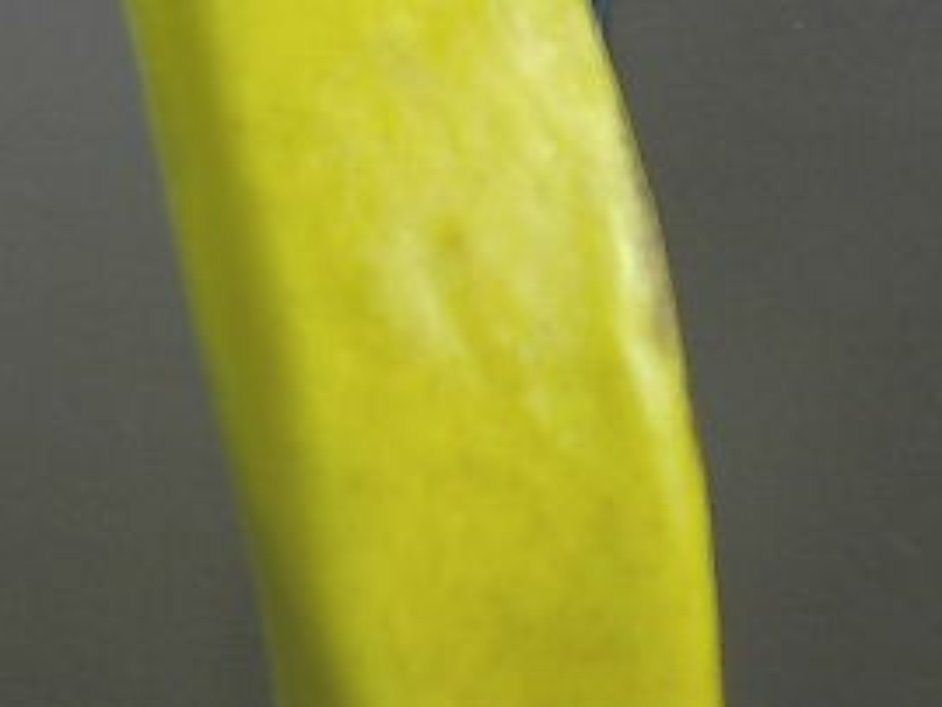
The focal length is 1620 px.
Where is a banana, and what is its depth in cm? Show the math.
Location: (414, 222)
Edges: (180, 239), (635, 153)
Span in the image = sqrt((635 - 180)**2 + (239 - 153)**2) = 463 px
Actual span ~ 3.6 cm
Depth = focal length * actual span / span in the image = 1620 * 3.6 / 463 = 12.6 cm
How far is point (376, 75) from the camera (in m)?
0.12
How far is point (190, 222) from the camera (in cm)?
12.6
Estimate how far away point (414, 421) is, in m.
0.12
